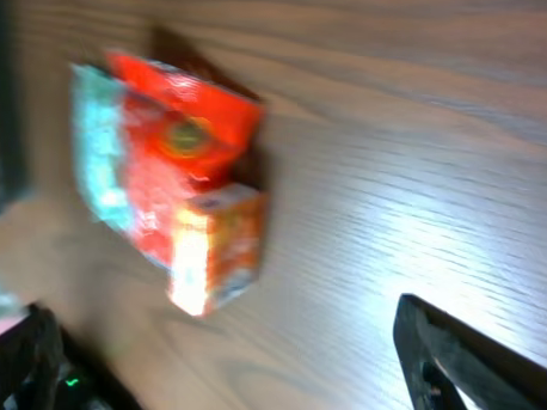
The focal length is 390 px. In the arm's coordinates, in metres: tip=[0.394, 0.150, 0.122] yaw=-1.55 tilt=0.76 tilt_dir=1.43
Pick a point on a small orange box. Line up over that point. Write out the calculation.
Small orange box: pixel (219, 218)
Where the gripper would land: (407, 204)
Error right in the image ~ -0.085 m
Error up in the image ~ -0.018 m
Image right, in the arm's axes = (cos(yaw), sin(yaw)) = (cos(-1.55), sin(-1.55)) = (0.021, -1.000)
Image up, in the arm's axes = (-sin(yaw), cos(yaw)) = (1.000, 0.021)
Move = error right * image right + error up * image up = -0.085 * (0.021, -1.000) + (-0.018) * (1.000, 0.021) = (-0.020, 0.085) m
Target = tip + move = (0.394, 0.150) + (-0.020, 0.085) = (0.374, 0.235) m
Distance to move = sqrt((-0.020)**2 + 0.085**2) = 0.087 m
Already lined up (within 0.02 m)? 0.087 >= 0.02, so no
